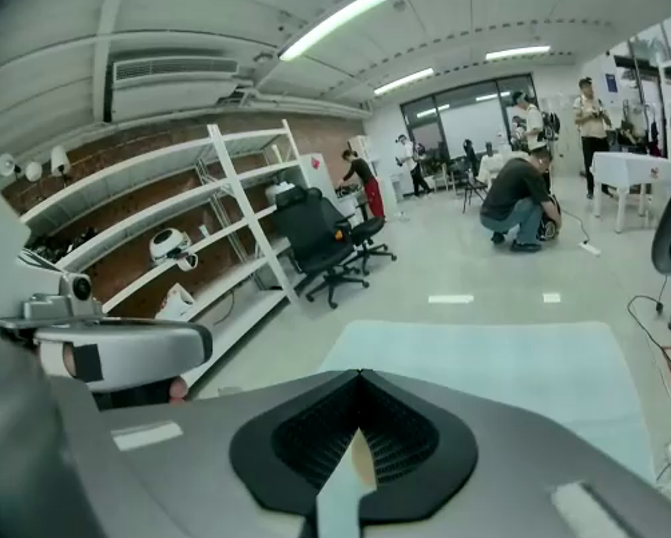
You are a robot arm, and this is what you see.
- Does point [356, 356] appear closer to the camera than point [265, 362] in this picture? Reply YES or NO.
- YES
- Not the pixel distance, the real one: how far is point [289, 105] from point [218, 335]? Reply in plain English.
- About 3.40 metres apart.
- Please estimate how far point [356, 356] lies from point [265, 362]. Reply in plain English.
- Straight line: 1.42 metres.
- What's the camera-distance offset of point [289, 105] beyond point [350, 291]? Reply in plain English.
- Just about 0.69 metres.
